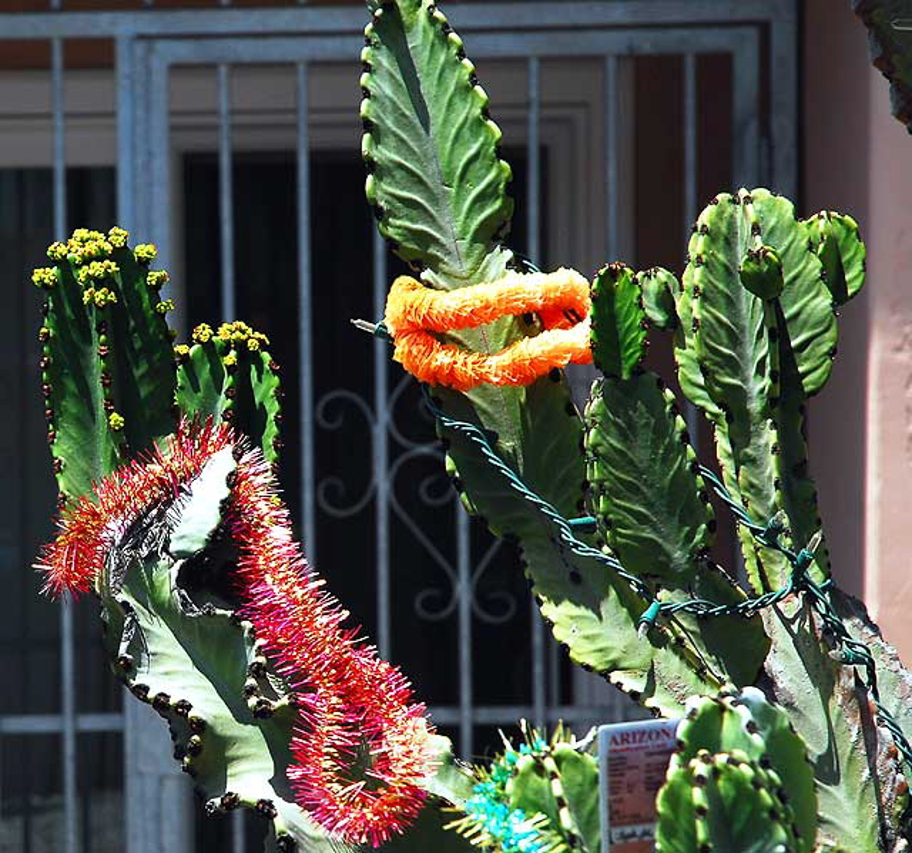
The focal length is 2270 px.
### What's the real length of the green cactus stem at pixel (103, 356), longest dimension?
0.18 m

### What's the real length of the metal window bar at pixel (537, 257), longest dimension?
0.85 m

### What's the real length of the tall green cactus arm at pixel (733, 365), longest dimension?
0.27 m

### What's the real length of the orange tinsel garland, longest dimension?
0.13 m

